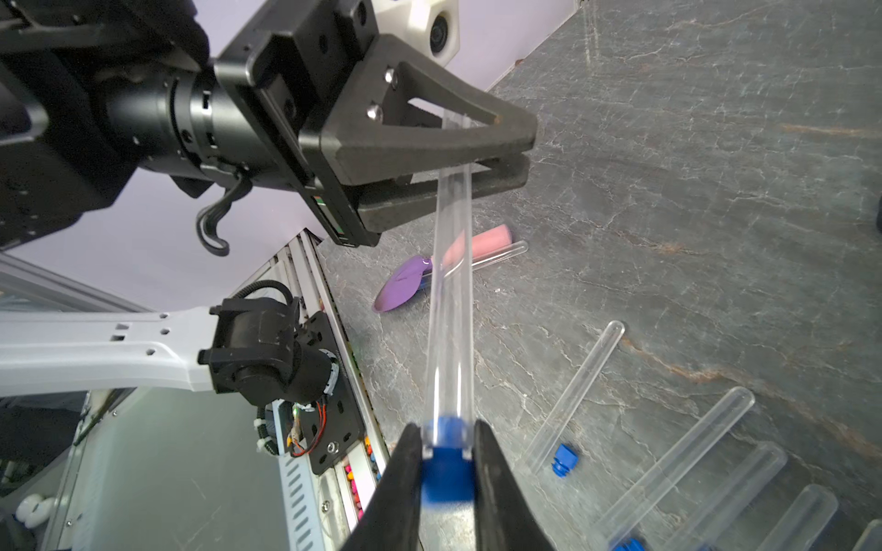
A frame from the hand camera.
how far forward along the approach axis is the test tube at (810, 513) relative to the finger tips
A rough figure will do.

0.05 m.

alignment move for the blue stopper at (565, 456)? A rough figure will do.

0.10 m to the right, 0.15 m down.

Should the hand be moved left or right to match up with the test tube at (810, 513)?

Right.

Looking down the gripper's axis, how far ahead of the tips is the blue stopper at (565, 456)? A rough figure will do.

0.10 m.

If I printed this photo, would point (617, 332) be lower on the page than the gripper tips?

No.

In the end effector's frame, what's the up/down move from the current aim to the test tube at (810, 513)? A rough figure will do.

0.12 m down.

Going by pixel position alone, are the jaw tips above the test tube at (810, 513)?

Yes.

